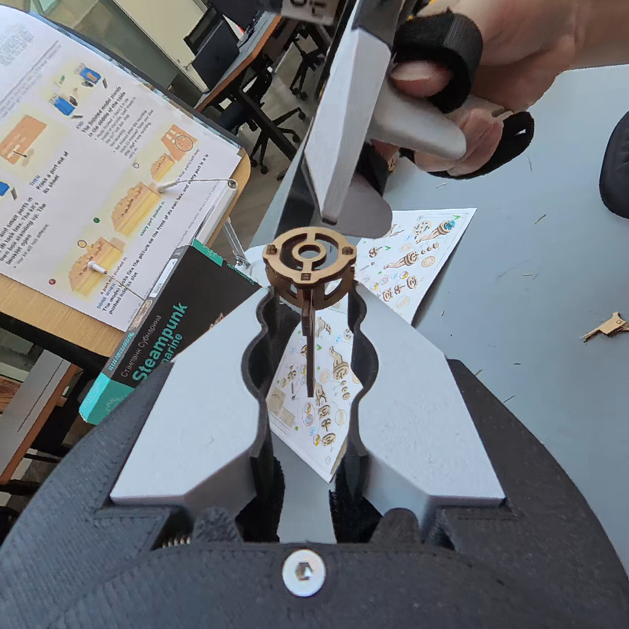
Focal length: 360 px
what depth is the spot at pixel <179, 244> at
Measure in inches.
18.1
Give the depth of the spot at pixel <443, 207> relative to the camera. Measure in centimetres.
40.5
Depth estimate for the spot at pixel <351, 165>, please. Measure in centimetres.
11.6
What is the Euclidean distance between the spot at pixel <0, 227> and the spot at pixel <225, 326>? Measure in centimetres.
43.2
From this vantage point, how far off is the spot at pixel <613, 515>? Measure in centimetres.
19.5
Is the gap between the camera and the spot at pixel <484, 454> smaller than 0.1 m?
Yes
